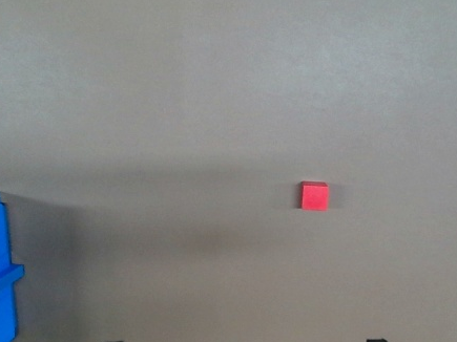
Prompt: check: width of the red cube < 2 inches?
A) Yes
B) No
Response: A

